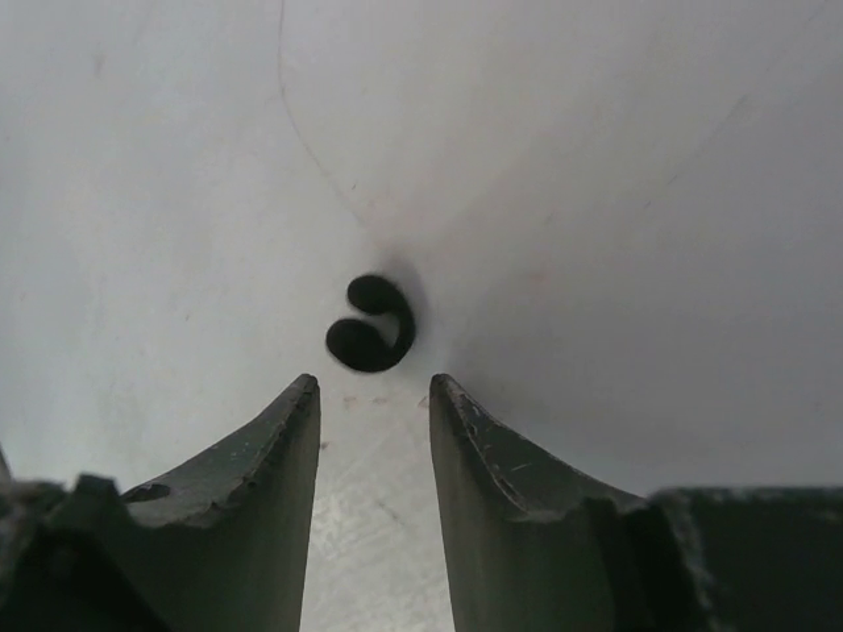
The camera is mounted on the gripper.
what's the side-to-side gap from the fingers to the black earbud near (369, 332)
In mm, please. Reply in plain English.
Just about 1 millimeter to the left.
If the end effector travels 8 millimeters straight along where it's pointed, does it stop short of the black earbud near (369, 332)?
yes
